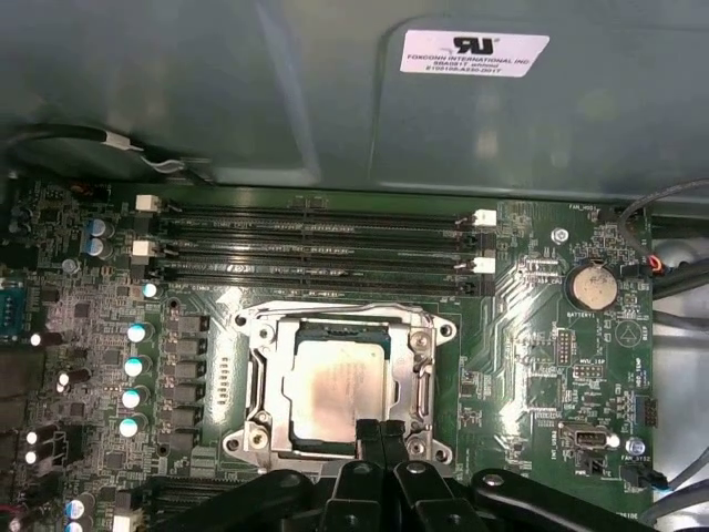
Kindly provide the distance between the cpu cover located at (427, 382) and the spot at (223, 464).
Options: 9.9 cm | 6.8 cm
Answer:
9.9 cm
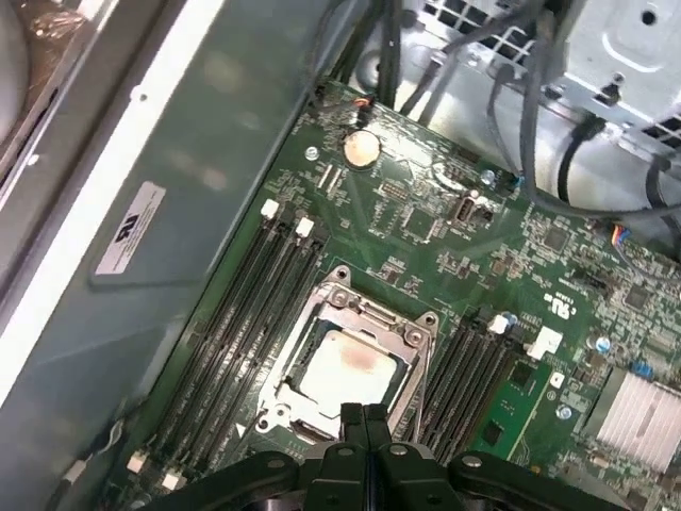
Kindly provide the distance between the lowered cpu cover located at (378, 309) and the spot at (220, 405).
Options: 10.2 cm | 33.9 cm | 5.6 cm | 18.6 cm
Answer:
10.2 cm
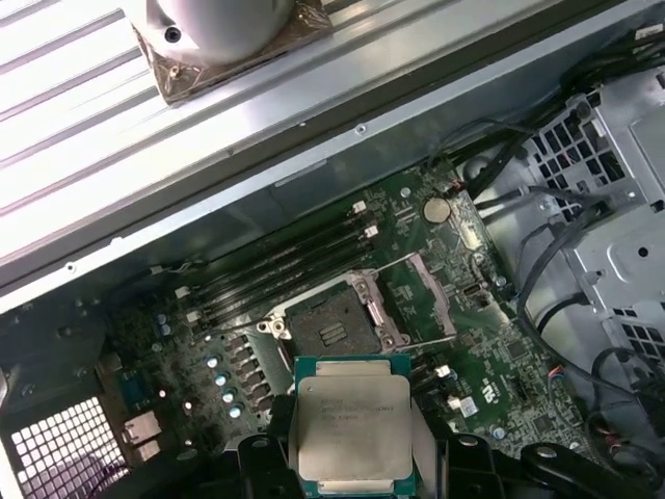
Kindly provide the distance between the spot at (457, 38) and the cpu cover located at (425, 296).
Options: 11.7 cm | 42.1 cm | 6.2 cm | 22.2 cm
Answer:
22.2 cm
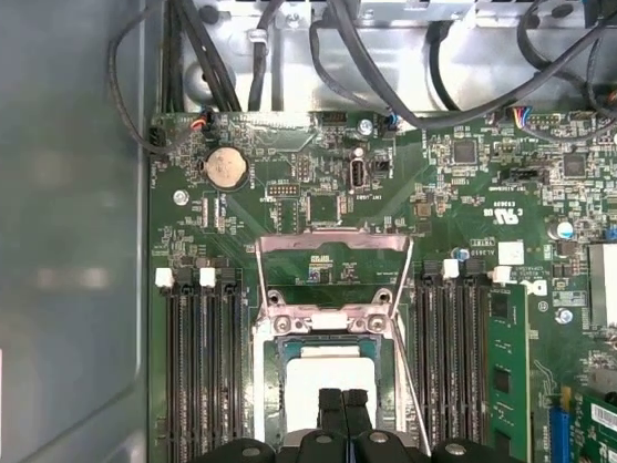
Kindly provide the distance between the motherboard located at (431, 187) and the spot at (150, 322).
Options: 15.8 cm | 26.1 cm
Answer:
15.8 cm
